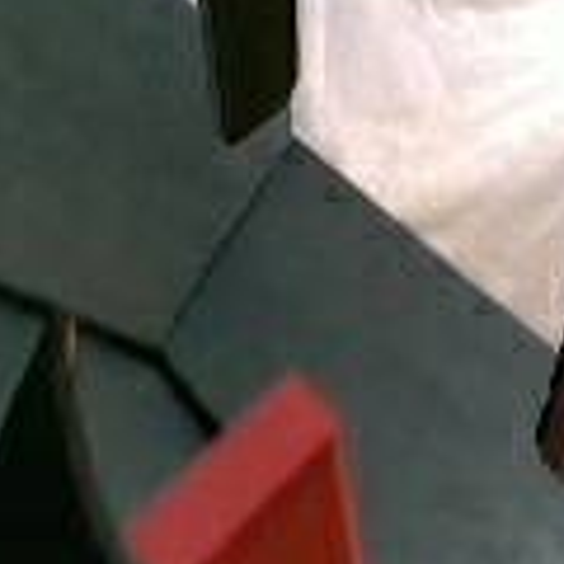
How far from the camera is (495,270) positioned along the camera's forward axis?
0.58m

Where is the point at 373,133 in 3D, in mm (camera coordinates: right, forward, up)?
(84, 675, 99)

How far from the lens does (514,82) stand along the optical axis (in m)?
0.61

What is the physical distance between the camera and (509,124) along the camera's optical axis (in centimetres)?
60.1

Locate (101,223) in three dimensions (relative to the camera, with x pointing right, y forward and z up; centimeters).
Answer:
(-10.6, 45.1, 2.5)

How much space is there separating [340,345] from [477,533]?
13.3 cm

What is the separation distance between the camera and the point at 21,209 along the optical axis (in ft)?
1.34

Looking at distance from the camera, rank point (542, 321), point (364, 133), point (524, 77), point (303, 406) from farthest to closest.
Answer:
1. point (364, 133)
2. point (524, 77)
3. point (542, 321)
4. point (303, 406)

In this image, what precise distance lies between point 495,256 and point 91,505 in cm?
48.5

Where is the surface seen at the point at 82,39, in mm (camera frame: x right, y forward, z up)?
(-117, 462, 106)

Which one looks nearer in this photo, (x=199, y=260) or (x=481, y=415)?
(x=481, y=415)

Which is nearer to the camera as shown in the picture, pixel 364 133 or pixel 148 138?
pixel 148 138

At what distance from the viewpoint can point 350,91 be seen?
0.70m

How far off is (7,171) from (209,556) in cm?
31.9

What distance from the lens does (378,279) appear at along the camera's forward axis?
505mm

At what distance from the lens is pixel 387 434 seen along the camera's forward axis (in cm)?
41.8

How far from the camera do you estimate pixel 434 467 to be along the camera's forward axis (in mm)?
401

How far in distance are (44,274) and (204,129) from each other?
16.5 centimetres

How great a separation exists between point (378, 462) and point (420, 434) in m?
0.03

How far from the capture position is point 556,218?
1.841 ft

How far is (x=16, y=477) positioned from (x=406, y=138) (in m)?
0.54

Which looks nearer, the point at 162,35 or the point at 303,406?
the point at 303,406

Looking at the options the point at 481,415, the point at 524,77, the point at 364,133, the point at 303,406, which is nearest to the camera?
the point at 303,406
